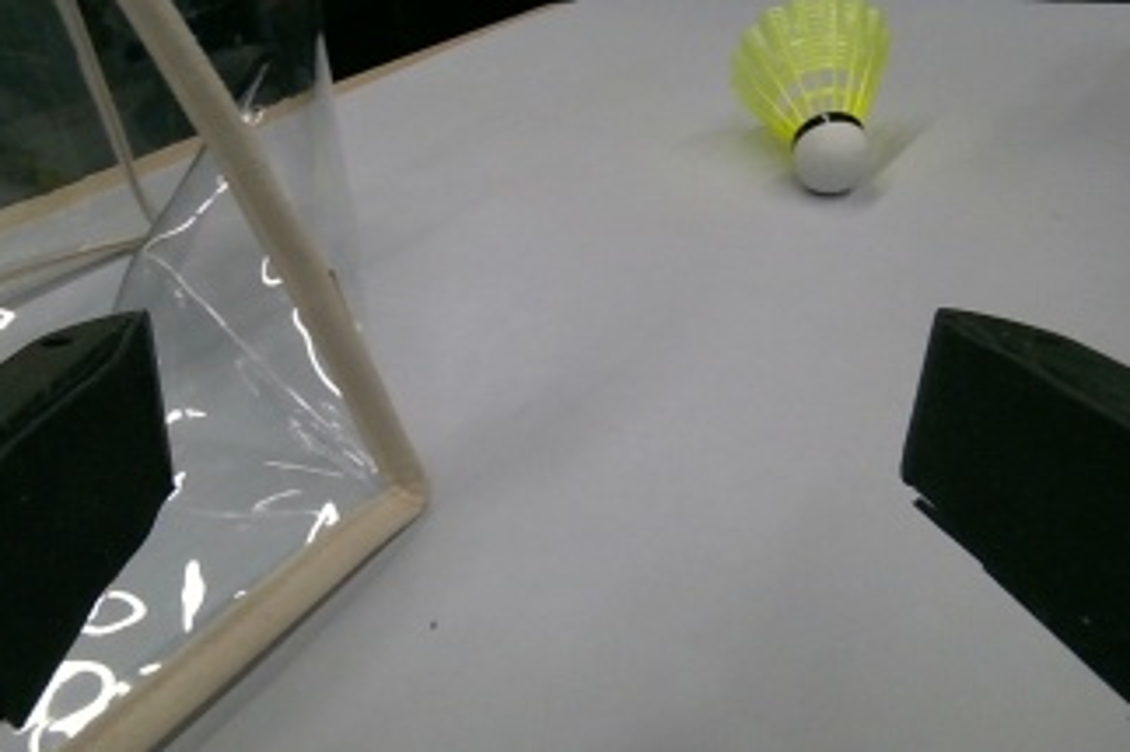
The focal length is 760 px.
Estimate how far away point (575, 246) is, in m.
0.285
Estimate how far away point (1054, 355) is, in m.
0.061
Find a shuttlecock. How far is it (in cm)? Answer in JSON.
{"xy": [809, 57], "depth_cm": 30.3}
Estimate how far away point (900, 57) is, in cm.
41.2
